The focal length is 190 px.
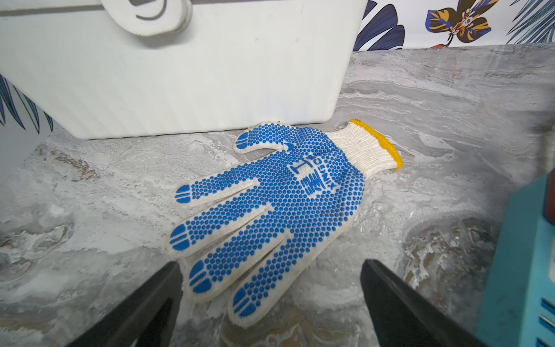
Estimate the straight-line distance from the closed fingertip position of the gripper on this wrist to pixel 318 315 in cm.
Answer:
6.1

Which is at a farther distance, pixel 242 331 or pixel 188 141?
pixel 188 141

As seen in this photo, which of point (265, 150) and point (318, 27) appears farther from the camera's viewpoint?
point (265, 150)

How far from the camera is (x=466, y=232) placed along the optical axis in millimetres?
159

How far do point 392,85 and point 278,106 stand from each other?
0.203 m

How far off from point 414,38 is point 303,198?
0.397 metres

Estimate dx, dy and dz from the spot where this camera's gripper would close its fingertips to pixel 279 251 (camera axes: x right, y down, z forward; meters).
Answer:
(0.004, 0.012, 0.053)

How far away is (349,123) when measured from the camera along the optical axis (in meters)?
0.228

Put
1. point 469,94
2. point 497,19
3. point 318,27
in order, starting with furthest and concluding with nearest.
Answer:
point 497,19
point 469,94
point 318,27

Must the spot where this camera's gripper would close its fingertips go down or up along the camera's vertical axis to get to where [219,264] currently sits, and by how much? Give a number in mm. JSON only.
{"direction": "down", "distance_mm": 19}

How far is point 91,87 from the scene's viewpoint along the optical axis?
6.97 inches

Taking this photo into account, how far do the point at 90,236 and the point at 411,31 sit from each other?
0.540 meters

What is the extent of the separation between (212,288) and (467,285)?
179mm

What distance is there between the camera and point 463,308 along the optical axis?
0.129 m

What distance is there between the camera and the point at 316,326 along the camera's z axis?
0.125 metres

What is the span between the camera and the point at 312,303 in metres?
0.132

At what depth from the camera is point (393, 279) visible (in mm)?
75

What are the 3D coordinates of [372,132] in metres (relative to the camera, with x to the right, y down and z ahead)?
(0.110, -0.033, 0.216)

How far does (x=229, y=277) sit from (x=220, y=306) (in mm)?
17

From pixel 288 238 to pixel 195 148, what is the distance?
0.466 feet

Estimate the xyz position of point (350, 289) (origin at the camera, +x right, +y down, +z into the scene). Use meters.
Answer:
(0.054, 0.082, 0.136)

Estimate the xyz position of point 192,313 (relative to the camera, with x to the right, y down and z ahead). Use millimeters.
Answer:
(-55, 94, 131)

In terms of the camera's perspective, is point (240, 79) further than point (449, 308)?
Yes

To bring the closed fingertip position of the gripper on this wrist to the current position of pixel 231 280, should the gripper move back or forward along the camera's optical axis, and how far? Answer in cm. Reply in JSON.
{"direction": "forward", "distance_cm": 4.3}

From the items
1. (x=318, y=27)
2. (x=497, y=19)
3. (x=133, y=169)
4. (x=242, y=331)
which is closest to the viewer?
(x=242, y=331)

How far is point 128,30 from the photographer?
134 millimetres

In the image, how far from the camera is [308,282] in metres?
0.139
